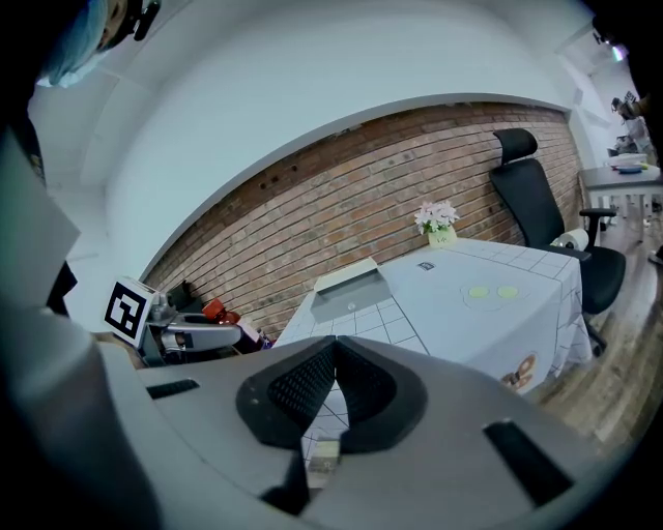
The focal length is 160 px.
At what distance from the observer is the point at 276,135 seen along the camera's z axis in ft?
1.849

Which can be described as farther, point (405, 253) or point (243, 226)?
point (243, 226)

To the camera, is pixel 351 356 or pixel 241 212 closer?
pixel 351 356

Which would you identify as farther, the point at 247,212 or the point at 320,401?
the point at 247,212

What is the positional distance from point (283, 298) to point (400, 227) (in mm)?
743

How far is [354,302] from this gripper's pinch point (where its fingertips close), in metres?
0.344

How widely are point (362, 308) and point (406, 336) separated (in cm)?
18.5

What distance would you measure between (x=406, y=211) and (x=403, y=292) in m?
0.460

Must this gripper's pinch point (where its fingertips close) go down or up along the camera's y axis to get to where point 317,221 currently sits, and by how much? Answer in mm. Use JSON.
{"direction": "up", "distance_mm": 258}

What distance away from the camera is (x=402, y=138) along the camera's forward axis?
0.631m

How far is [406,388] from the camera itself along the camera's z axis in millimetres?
49

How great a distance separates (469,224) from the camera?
66.8 centimetres

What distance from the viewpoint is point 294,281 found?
84.2cm

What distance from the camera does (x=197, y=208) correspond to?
26.96 inches

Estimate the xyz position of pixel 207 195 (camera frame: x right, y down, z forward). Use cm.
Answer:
(-66.3, -35.2, 65.6)

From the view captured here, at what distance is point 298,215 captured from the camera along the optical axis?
0.771 m

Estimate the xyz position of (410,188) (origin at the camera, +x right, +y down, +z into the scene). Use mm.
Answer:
(376, -358, 680)

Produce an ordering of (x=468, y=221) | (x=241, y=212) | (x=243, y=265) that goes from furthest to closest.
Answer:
(x=243, y=265)
(x=241, y=212)
(x=468, y=221)

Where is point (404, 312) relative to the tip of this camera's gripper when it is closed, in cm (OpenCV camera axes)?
(17.3, 6.5, 23.3)

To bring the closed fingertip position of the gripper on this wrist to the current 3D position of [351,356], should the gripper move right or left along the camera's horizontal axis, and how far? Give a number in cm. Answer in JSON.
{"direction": "right", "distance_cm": 1.8}

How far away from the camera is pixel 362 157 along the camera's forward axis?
0.679 m

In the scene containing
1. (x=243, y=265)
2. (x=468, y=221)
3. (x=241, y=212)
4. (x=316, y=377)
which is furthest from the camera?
(x=243, y=265)

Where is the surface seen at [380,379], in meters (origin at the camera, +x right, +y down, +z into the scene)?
(0.023, 0.057, 0.064)

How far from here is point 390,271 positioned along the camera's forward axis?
62.4 cm

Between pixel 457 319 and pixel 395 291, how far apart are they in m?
0.222

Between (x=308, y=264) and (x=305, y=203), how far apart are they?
0.315m

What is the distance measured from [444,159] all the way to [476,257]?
580 mm
